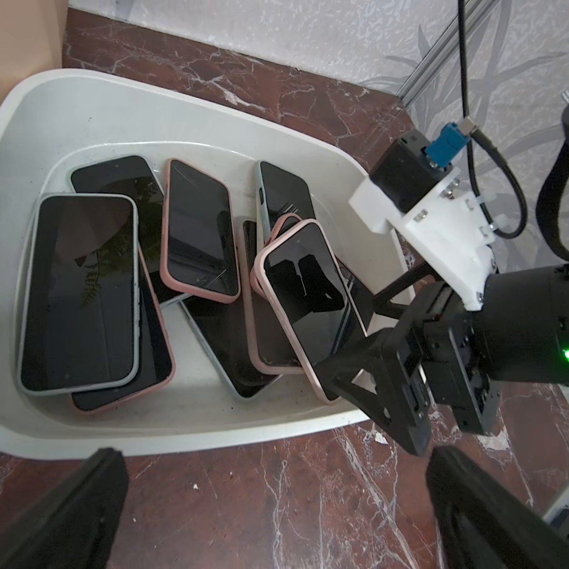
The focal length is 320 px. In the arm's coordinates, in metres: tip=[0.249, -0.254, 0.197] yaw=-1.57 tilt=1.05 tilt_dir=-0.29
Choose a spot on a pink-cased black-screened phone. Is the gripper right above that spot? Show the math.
Pink-cased black-screened phone: pixel (200, 271)
Where the gripper would land: (166, 471)
Gap right in the picture ≈ -0.001 m
Gap up in the picture ≈ 0.142 m
Picture right, in the arm's axes = (cos(yaw), sin(yaw)) = (cos(-1.57), sin(-1.57)) = (0.001, -1.000)
Picture up, in the arm's axes = (-sin(yaw), cos(yaw)) = (1.000, 0.001)
Move = gap right × picture right + gap up × picture up = -0.001 × (0.001, -1.000) + 0.142 × (1.000, 0.001) = (0.142, 0.001) m
New position = tip + move = (0.249, -0.254) + (0.142, 0.001) = (0.391, -0.253) m
Length of the move = √(0.142² + 0.001²) = 0.142 m
Lined up (within 0.02 m)? 0.142 ≥ 0.02, so no
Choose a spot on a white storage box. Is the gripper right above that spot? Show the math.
White storage box: pixel (74, 117)
Where the gripper would land: (166, 471)
Gap right in the picture ≈ -0.128 m
Gap up in the picture ≈ 0.257 m
Picture right, in the arm's axes = (cos(yaw), sin(yaw)) = (cos(-1.57), sin(-1.57)) = (0.001, -1.000)
Picture up, in the arm's axes = (-sin(yaw), cos(yaw)) = (1.000, 0.001)
Move = gap right × picture right + gap up × picture up = -0.128 × (0.001, -1.000) + 0.257 × (1.000, 0.001) = (0.257, 0.128) m
New position = tip + move = (0.249, -0.254) + (0.257, 0.128) = (0.506, -0.126) m
Length of the move = √(0.257² + 0.128²) = 0.287 m
Lined up (within 0.02 m)? 0.287 ≥ 0.02, so no
